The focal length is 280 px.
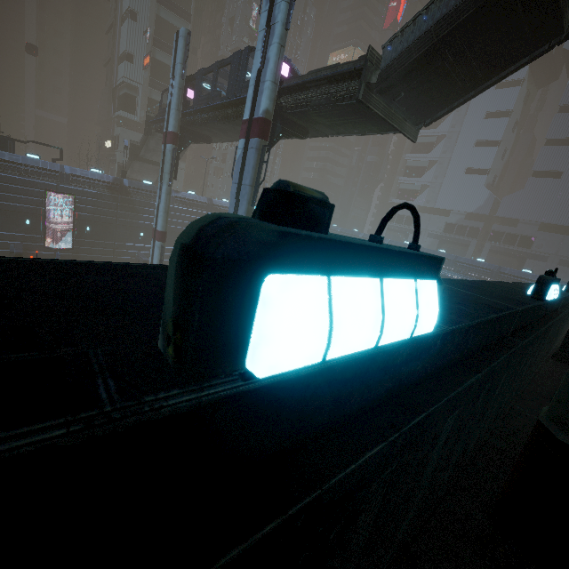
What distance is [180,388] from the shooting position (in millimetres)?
684

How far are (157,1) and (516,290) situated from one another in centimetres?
6448

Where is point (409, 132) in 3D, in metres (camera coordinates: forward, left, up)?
(14.97, -6.57, 8.02)

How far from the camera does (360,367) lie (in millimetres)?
1138

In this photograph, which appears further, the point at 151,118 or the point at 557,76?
the point at 557,76

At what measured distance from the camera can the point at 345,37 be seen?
72.0 meters

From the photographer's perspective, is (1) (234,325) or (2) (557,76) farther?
(2) (557,76)

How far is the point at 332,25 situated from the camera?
7431 cm

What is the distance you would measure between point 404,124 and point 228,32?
62.5 metres

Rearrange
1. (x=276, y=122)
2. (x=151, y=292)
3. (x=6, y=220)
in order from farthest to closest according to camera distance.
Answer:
(x=6, y=220) → (x=276, y=122) → (x=151, y=292)

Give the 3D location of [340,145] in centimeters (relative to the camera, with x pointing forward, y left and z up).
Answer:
(7725, -1509, 3778)

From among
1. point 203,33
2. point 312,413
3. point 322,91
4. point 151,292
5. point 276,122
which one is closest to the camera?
point 312,413

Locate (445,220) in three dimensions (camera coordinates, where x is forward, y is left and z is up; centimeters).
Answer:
(7000, -3970, 1564)

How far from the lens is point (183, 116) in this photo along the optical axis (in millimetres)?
26531

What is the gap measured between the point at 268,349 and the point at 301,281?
198 millimetres

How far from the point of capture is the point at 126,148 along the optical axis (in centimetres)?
3725

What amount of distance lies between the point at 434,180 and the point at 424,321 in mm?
84418

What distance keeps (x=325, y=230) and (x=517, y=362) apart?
4105mm

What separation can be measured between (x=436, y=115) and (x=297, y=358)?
17907 mm

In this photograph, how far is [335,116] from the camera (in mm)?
15609

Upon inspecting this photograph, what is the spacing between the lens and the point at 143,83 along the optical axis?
49.0 m

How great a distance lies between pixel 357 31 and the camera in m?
69.2

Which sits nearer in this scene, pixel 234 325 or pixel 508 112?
pixel 234 325
